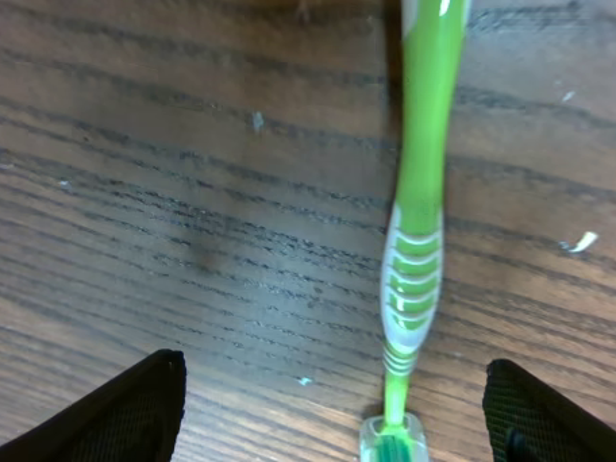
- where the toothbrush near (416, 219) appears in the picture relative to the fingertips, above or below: Above
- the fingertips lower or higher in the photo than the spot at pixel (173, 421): Higher
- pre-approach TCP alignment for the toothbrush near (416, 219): Right by 19 millimetres and up by 30 millimetres
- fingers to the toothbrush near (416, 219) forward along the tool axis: 16 millimetres
